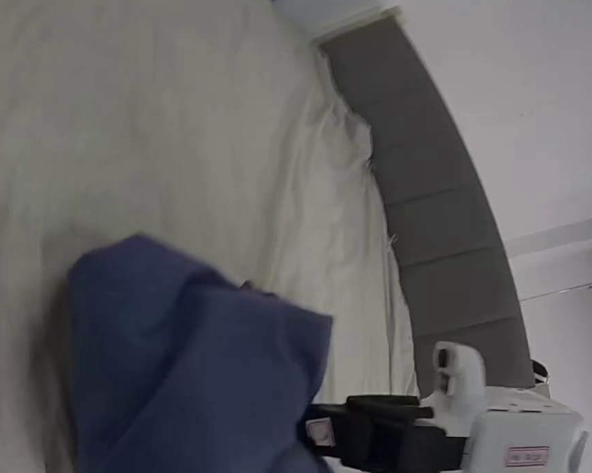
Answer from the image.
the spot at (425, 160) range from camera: 954 millimeters.
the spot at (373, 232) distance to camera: 815 millimeters.
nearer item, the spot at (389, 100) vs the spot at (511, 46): The spot at (389, 100).
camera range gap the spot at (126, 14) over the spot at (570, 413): 47 millimeters.
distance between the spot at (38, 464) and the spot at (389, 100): 1105 millimeters.
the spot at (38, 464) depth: 97 millimeters.
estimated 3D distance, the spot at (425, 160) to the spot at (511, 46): 1019 millimeters.
